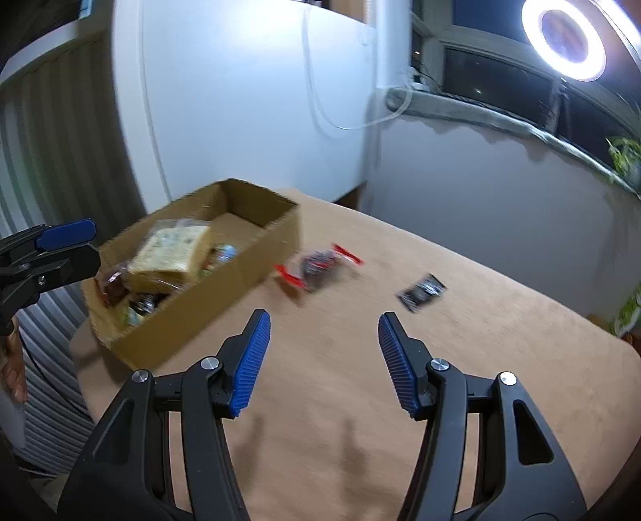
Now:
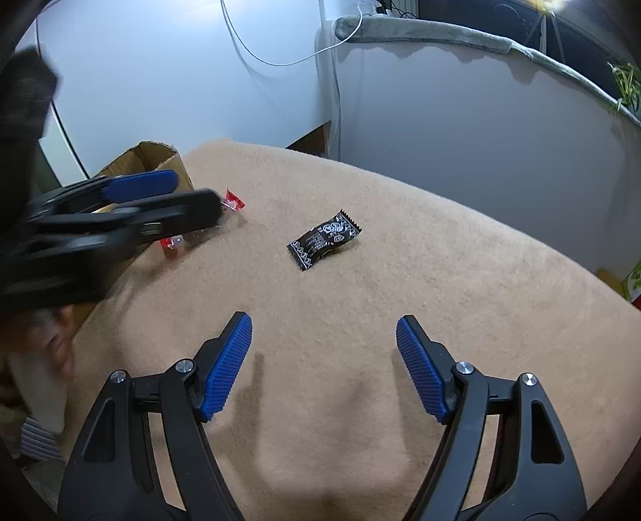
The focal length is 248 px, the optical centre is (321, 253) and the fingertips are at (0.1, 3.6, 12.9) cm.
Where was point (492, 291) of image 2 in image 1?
[491, 328]
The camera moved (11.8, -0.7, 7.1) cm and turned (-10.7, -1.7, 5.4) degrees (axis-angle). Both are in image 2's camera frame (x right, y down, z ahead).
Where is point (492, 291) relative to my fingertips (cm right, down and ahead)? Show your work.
Match in image 1: (491, 328)
Lens distortion: too large to triangulate
Depth ~ 14.5 cm
Right of the camera ~ 12.2 cm
Down from the camera ~ 2.7 cm
From the fingertips = (right, down, depth) - fingertips = (12.2, 2.7, 14.5) - (0.1, 3.6, 12.9) = (12.1, -0.9, 1.6) cm
Between the fingers? no
